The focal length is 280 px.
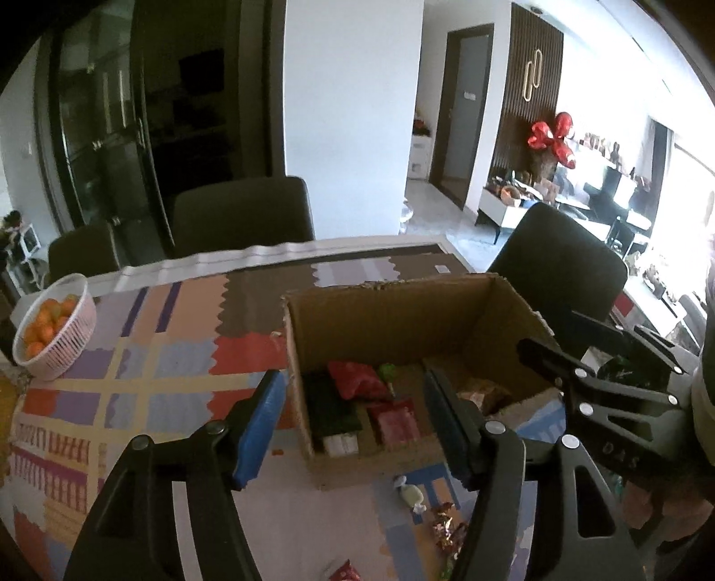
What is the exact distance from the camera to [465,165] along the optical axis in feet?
8.947

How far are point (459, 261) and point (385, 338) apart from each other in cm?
35.4

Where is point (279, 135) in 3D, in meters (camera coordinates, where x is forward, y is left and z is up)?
(1.019, 0.328, 0.747)

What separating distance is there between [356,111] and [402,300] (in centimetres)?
113.5

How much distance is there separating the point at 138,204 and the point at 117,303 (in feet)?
3.865

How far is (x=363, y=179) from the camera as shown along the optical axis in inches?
49.54

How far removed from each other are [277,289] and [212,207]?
337 mm

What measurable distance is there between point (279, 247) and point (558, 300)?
0.721 m

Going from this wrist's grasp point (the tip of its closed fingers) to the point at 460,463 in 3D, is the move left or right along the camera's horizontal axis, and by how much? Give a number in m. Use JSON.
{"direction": "right", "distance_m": 0.033}

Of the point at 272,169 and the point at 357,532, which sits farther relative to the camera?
the point at 272,169

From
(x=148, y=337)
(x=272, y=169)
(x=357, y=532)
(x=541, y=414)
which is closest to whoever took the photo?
(x=357, y=532)

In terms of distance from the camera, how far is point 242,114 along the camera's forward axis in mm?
1064

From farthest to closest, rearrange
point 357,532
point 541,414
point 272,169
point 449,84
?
1. point 449,84
2. point 272,169
3. point 541,414
4. point 357,532

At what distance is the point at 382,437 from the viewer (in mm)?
275

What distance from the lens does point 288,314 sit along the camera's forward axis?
9.19 inches

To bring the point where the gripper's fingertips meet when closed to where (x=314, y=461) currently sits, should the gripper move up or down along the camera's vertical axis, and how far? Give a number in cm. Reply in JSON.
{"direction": "down", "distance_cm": 5.6}

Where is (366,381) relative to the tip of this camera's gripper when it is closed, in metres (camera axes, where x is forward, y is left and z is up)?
(0.159, -0.014, -0.049)

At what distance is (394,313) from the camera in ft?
0.913

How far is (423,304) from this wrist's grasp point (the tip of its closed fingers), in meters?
0.167

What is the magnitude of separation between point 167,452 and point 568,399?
160 mm

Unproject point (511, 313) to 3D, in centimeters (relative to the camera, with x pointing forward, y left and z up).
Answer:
(26.5, -17.1, -1.1)

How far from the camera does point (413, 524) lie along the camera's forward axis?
0.215 m

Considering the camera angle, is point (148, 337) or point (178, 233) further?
point (178, 233)

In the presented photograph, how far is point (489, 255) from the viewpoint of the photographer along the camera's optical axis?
204.4 cm

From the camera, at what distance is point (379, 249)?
1.915 ft

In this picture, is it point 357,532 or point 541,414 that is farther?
point 541,414

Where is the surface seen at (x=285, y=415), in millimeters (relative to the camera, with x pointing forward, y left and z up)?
(305, 82, -134)
